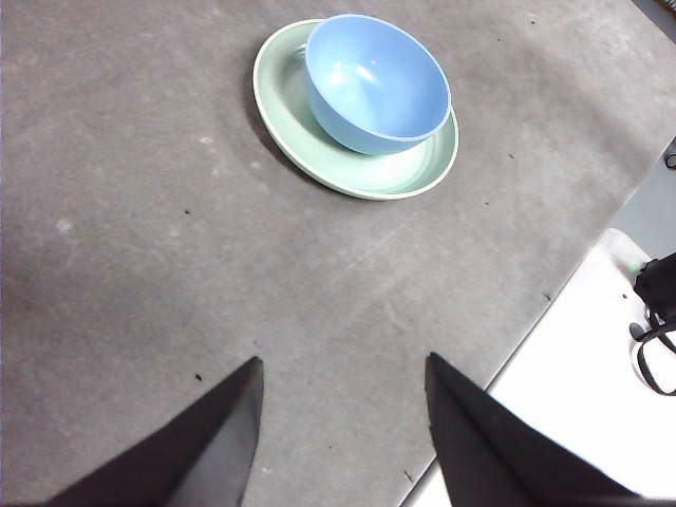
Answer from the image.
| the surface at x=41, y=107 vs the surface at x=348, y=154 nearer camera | The surface at x=41, y=107. |
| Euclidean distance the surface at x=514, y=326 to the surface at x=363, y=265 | 15 centimetres. |
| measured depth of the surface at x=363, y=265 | 39 centimetres. |
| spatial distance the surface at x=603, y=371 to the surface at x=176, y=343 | 37 centimetres. |
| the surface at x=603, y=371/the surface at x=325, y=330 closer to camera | The surface at x=325, y=330. |
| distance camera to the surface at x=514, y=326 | 42 centimetres. |
